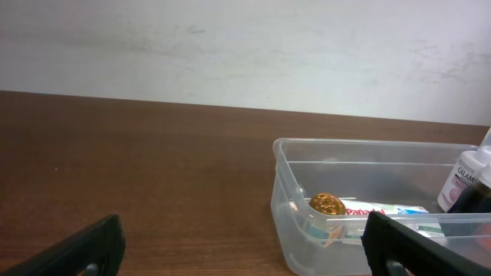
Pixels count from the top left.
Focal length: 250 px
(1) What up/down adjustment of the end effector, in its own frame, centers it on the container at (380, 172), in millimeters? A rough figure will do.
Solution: down: 132 millimetres
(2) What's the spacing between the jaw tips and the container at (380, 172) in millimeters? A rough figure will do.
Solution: 333 millimetres
